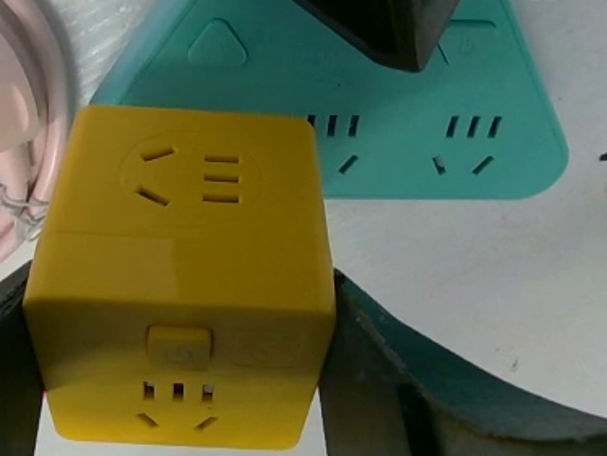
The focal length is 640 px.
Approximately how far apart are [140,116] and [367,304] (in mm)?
71

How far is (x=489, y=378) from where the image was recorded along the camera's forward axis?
3.51 inches

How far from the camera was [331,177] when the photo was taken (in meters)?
0.195

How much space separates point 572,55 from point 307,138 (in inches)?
4.65

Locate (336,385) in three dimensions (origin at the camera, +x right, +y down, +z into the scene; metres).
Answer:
(0.006, 0.030, 0.122)

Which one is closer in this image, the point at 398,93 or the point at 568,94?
the point at 398,93

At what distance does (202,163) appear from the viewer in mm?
140

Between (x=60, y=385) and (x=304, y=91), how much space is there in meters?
0.097

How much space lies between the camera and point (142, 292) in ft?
0.374

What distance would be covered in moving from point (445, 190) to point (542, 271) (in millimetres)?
86

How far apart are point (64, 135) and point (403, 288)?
0.145 m

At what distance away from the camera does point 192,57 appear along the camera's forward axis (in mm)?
161

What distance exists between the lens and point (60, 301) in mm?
111

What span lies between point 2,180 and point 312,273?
0.416 feet

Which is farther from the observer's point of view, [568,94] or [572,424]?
[568,94]

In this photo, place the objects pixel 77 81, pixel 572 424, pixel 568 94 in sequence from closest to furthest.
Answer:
1. pixel 572 424
2. pixel 77 81
3. pixel 568 94

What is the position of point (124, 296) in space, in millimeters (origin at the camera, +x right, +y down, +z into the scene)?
(-33, 12, 113)

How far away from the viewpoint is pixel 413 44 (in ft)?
0.370

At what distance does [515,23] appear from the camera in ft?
0.574

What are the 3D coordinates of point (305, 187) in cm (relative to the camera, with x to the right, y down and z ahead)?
(0.0, -0.9, 14.0)

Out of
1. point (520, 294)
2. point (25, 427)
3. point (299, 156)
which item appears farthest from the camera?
point (520, 294)

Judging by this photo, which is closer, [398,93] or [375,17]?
[375,17]

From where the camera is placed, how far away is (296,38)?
16.3 centimetres
